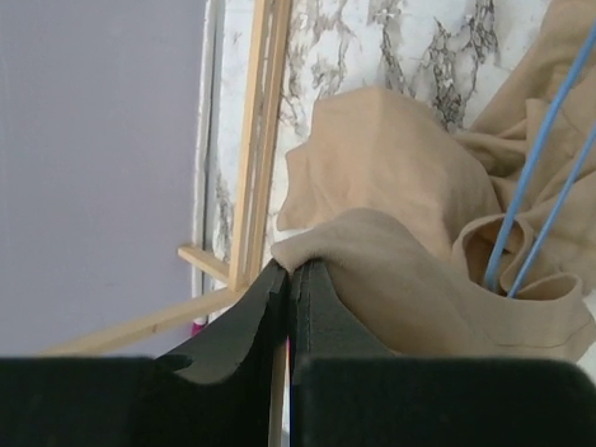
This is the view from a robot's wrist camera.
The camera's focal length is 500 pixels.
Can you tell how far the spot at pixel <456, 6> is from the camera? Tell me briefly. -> The depth of the spot at pixel <456, 6> is 16 inches.
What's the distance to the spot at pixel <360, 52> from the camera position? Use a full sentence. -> Looking through the camera, the spot at pixel <360, 52> is about 19 inches away.
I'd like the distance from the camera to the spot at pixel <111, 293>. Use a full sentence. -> In camera coordinates, the spot at pixel <111, 293> has a depth of 26 inches.
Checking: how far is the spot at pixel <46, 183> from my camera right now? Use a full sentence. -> In this image, the depth of the spot at pixel <46, 183> is roughly 22 inches.
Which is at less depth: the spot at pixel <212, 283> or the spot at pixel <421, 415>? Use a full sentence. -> Of the spot at pixel <212, 283> and the spot at pixel <421, 415>, the lower depth value goes to the spot at pixel <421, 415>.
